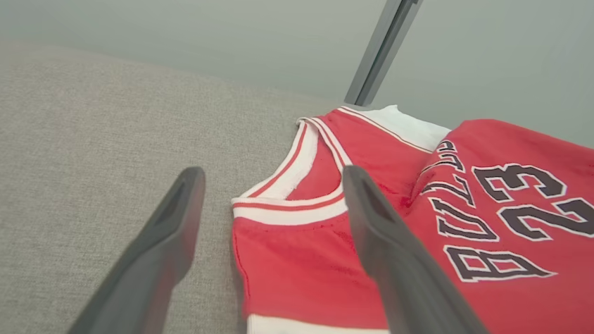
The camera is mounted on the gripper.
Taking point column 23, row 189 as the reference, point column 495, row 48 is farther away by 55.4 cm.
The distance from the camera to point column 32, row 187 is 19.4 cm.
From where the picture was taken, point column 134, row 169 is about 22.9 cm away.
